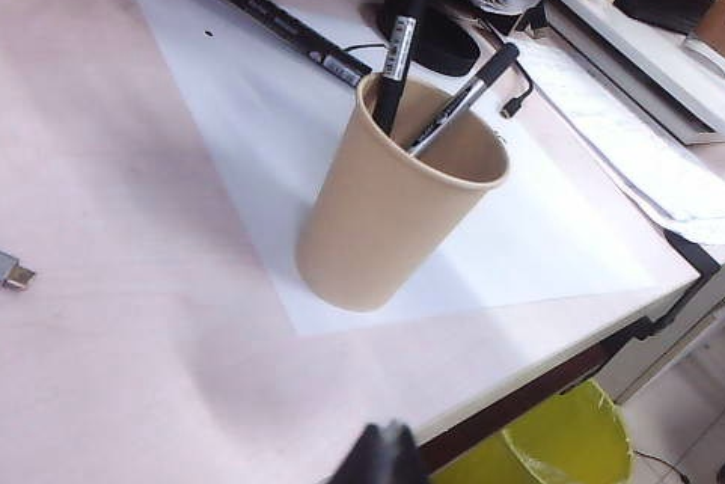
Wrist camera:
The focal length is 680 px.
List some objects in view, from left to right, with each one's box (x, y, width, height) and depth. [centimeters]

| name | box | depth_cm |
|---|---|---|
| brown paper cup | [295, 74, 213, 237] | 27.8 |
| black marker pen | [405, 42, 114, 113] | 31.8 |

